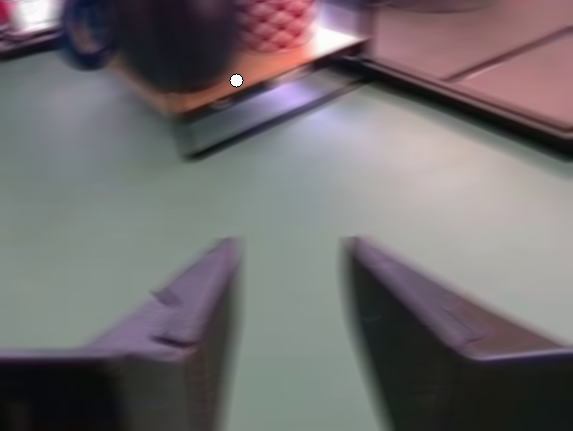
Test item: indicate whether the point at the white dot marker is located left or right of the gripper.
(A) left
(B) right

A

